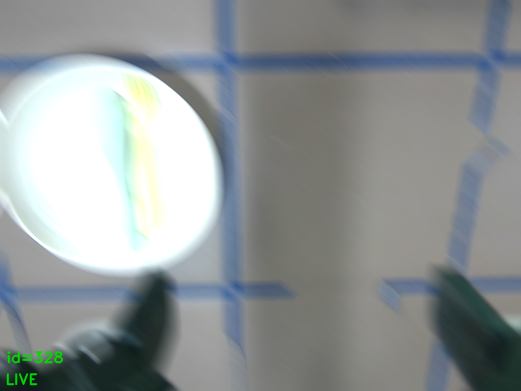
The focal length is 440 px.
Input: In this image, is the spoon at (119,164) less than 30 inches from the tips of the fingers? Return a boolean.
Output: true
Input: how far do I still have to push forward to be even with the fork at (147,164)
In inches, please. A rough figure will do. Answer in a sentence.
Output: Moving straight along its axis, the tool tip reaches the level of the fork at (147,164) after 10 inches.
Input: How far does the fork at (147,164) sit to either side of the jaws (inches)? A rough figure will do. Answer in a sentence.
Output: The left/right displacement of the fork at (147,164) relative to the tool tip is 5 inches left.
